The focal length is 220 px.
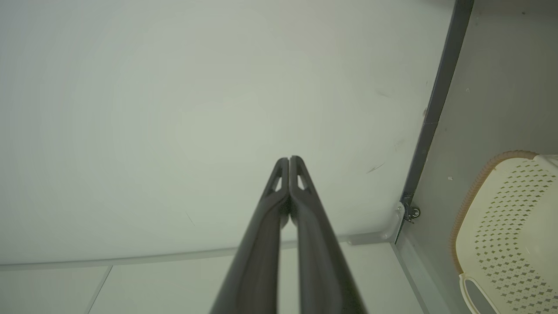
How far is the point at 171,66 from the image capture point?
491 millimetres

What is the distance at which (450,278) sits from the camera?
64.6cm

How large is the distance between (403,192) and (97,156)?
1003mm

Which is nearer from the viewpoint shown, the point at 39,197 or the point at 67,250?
the point at 39,197

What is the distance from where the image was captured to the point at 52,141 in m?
0.57

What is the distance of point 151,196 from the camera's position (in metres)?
0.71

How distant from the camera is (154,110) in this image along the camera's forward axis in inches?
21.58

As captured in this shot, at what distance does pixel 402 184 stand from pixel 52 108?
41.75 inches

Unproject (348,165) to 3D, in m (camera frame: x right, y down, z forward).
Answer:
(0.223, 0.034, 0.700)

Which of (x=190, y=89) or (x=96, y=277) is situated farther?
(x=96, y=277)

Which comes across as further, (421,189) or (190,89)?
(421,189)

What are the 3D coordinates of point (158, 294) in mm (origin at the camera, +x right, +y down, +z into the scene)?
(-442, 511, 776)

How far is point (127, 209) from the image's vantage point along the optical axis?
74.2cm

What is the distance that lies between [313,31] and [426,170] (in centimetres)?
56.8

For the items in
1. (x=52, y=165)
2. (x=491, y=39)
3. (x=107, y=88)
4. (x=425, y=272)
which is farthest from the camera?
(x=425, y=272)

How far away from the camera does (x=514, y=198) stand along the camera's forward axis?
362 millimetres

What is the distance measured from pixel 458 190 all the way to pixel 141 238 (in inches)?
42.70

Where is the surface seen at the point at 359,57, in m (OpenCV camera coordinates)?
(0.190, -0.231, 0.508)

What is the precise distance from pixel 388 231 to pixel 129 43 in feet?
3.27

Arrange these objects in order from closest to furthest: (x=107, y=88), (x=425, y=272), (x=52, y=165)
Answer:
(x=107, y=88)
(x=52, y=165)
(x=425, y=272)

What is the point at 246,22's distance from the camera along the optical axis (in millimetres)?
450

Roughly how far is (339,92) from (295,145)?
7.38 inches

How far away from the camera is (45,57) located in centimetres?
45.6
